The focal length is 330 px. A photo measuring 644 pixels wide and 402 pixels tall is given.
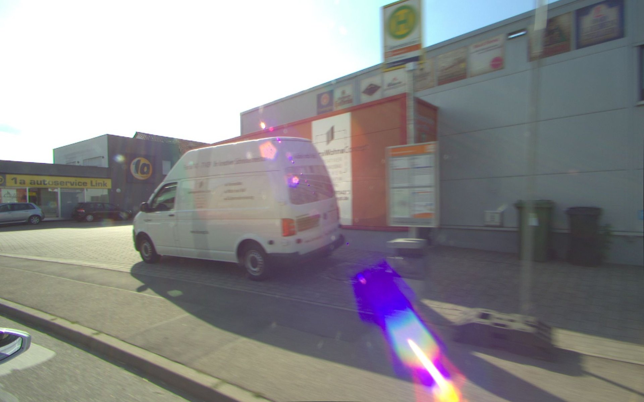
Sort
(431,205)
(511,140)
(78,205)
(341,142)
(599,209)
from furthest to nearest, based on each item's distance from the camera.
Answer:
(78,205) > (341,142) > (511,140) > (599,209) > (431,205)

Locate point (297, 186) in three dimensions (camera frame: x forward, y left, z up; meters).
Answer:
(5.55, 0.43, 0.33)

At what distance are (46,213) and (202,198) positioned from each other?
78.1 feet

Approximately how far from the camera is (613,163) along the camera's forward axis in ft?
18.6

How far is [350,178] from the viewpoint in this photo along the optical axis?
7770 millimetres

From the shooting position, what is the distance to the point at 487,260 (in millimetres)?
5971

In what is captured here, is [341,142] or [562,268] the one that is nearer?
[562,268]

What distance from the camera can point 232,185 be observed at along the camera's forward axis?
6017mm

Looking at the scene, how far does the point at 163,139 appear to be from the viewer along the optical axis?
127ft

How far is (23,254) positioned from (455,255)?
10.8m

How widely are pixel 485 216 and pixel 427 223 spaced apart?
4.43m

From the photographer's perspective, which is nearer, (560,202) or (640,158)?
(640,158)

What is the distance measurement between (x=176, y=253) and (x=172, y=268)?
320mm

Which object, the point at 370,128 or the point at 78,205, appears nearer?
the point at 370,128

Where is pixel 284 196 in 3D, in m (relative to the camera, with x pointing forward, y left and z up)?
(5.40, 0.62, 0.18)

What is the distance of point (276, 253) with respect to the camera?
5.49 metres

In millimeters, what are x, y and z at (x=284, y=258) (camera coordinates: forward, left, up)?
(5400, 621, -806)

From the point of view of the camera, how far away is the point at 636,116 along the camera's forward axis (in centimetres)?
543

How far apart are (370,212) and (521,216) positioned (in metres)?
2.90

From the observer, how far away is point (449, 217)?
7605mm

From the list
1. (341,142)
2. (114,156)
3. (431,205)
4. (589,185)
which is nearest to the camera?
(431,205)

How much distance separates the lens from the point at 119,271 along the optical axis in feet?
21.8

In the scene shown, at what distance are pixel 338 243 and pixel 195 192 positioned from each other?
2.99m
